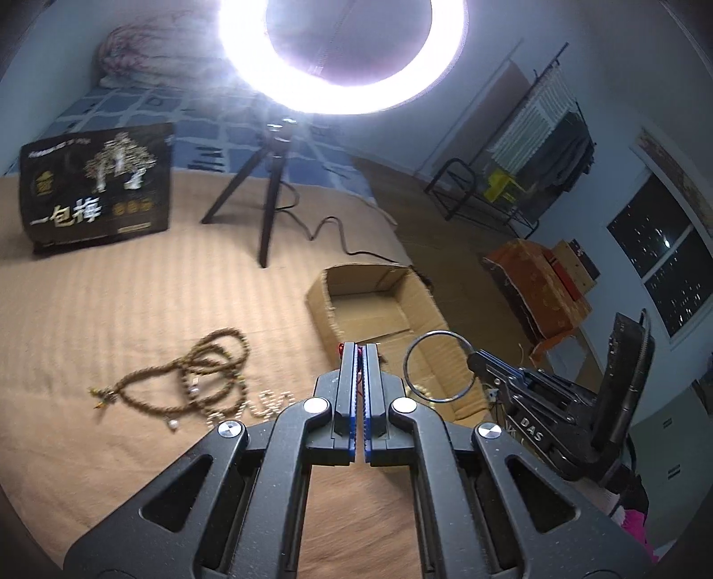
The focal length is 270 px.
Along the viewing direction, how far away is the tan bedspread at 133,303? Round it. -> Relative to the camera, the tan bedspread at 133,303 sits at a depth of 9 inches.
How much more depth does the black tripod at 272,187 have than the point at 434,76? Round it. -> From the camera, the black tripod at 272,187 is more distant than the point at 434,76 by 3 inches.
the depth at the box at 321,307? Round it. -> The range from the camera to the box at 321,307 is 13 inches.
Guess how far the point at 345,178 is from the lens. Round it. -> From the lens, the point at 345,178 is about 28 inches away.
